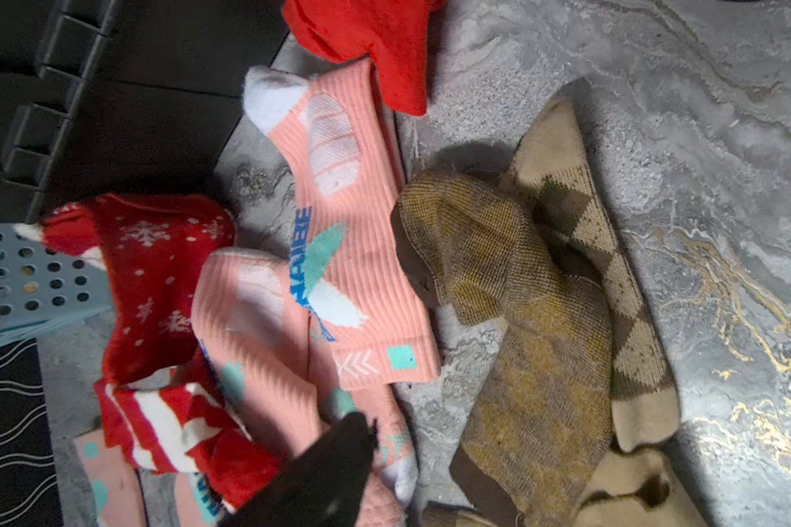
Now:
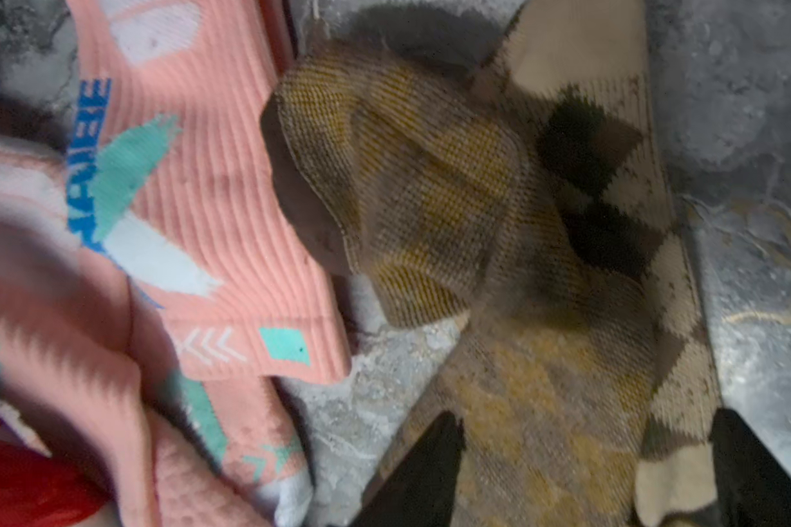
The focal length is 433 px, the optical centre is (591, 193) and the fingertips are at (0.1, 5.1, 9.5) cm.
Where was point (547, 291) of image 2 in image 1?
[539, 287]
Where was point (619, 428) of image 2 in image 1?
[592, 373]
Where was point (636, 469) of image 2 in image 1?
[610, 405]
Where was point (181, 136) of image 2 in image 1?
[348, 233]
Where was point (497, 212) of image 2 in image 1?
[511, 248]
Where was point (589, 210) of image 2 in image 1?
[567, 245]
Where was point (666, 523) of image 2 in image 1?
[638, 449]
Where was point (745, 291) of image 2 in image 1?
[670, 286]
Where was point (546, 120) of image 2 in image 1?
[538, 196]
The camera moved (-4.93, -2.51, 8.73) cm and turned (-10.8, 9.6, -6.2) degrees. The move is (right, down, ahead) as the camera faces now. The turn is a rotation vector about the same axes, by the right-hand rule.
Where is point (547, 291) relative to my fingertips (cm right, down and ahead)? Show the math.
Match in image 1: (539, 287)
Lens distortion: small
Corrected for the turn = (539, 287) rotated by (10.8, -9.6, 6.2) degrees = (459, 196)
Disparity in y = 196 - 291 = -95 px
Pixels from centre = 196 - 193 = 3 px
Depth = (focal length · move down - pixels from centre · move ahead) / disparity = (433 · (-2.51) - 3 · 8.73) / (-95) = (-1086.83 - 26.19) / (-95) = -1113.02 / (-95) = 11.7 cm
Right of the camera ≈ -1.2 cm
Down from the camera ≈ 2.5 cm
From the fingertips = (right, down, depth) - fingertips = (-1.2, 2.5, 11.7) - (0.1, 5.1, 9.5) = (-1.3, -2.6, 2.2) cm
Would the fingertips close on that exact spot? no
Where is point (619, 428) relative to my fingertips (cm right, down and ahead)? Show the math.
Match in image 1: (592, 373)
Lens distortion: small
Corrected for the turn = (592, 373) rotated by (10.8, -9.6, 6.2) degrees = (506, 281)
Disparity in y = 281 - 428 = -147 px
Pixels from centre = 281 - 193 = 88 px
Depth = (focal length · move down - pixels from centre · move ahead) / disparity = (433 · (-2.51) - 88 · 8.73) / (-147) = (-1086.83 - 768.24) / (-147) = -1855.07 / (-147) = 12.6 cm
Right of the camera ≈ 0.8 cm
Down from the camera ≈ 6.3 cm
From the fingertips = (right, down, depth) - fingertips = (0.8, 6.3, 12.6) - (0.1, 5.1, 9.5) = (0.7, 1.2, 3.1) cm
Would the fingertips close on that exact spot? no
